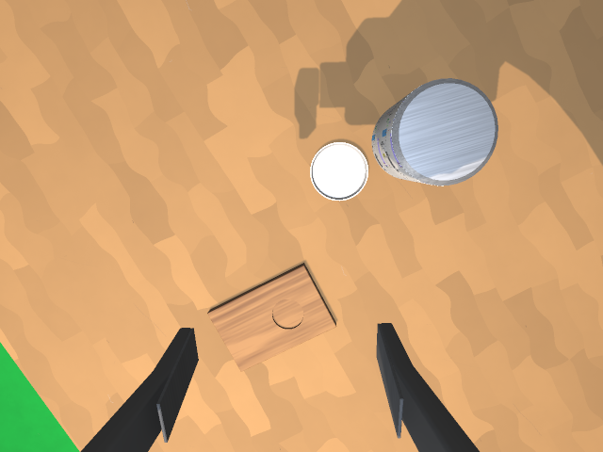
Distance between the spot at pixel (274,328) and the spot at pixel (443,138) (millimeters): 247
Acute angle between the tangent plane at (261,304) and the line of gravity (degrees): 90
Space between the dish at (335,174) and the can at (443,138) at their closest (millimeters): 9
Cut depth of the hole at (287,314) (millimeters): 3
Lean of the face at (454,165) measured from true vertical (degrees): 90
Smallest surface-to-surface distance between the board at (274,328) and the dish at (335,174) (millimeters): 71
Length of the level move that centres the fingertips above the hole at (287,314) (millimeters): 87
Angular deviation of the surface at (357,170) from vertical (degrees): 90
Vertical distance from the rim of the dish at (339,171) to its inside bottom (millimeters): 7
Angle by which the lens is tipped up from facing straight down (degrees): 9
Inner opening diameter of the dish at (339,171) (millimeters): 54
